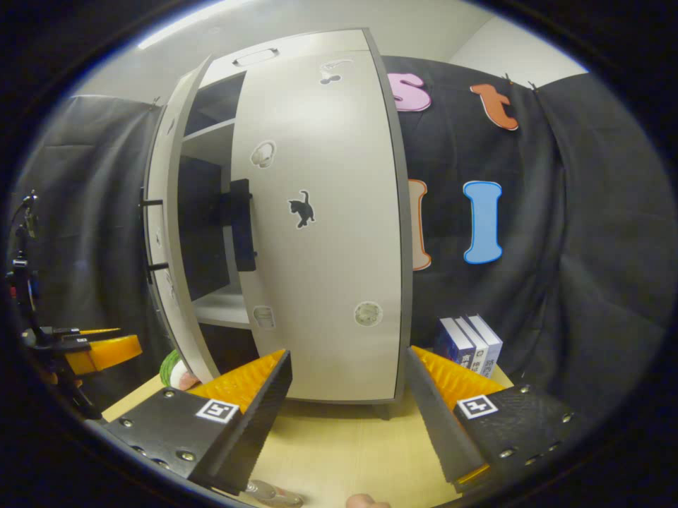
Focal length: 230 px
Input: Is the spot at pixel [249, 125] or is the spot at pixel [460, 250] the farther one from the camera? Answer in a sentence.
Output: Of the spot at pixel [249, 125] and the spot at pixel [460, 250], the one with the larger depth is the spot at pixel [460, 250].
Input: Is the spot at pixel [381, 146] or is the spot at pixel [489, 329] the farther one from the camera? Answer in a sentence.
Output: Of the spot at pixel [381, 146] and the spot at pixel [489, 329], the one with the larger depth is the spot at pixel [489, 329].
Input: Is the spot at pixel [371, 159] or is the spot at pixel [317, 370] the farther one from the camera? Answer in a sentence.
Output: Of the spot at pixel [371, 159] and the spot at pixel [317, 370], the one with the larger depth is the spot at pixel [317, 370].
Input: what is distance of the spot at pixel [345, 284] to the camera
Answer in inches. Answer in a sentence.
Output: Seen from the camera, the spot at pixel [345, 284] lies at a depth of 13.5 inches.
